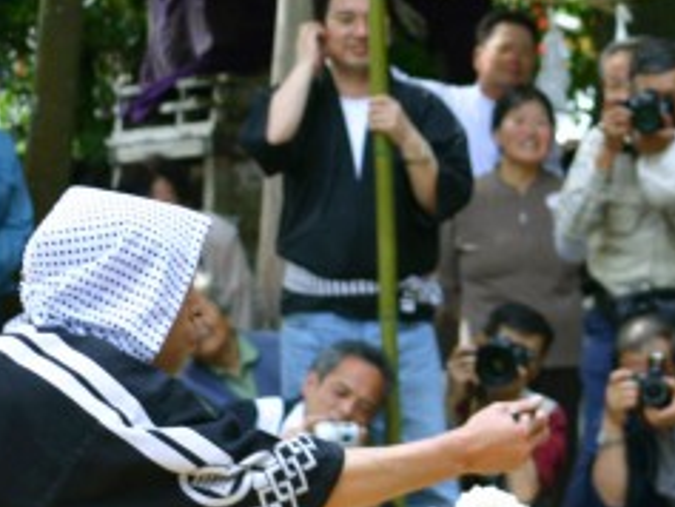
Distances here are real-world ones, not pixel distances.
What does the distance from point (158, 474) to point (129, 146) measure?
8803 millimetres

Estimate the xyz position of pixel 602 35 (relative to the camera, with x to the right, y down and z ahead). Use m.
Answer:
(1.20, -0.99, 12.85)

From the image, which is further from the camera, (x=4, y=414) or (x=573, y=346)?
(x=573, y=346)

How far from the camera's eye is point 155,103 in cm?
1258

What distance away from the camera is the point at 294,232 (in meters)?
7.96

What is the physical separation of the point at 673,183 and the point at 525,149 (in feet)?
2.18

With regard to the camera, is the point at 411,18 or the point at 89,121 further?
the point at 89,121

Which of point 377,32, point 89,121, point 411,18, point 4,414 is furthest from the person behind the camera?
point 89,121

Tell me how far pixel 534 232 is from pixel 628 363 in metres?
0.82

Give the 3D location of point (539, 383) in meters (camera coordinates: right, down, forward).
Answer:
(0.61, 0.39, 8.52)

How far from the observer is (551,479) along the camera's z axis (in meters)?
8.33

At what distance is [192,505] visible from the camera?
4.01 m

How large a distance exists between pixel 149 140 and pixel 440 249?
13.9 ft

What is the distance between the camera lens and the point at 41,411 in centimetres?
397

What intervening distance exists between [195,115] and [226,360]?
4.15 m

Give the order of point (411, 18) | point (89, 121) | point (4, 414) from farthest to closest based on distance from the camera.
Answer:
point (89, 121) > point (411, 18) > point (4, 414)

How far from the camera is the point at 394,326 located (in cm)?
783

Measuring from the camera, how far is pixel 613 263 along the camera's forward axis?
8.14 meters

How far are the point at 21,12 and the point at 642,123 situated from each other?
26.7 ft

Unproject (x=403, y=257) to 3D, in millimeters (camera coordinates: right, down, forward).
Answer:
(185, 12, 7959)

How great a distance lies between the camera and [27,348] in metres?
4.05

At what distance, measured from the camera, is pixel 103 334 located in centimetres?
410

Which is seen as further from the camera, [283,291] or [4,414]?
[283,291]
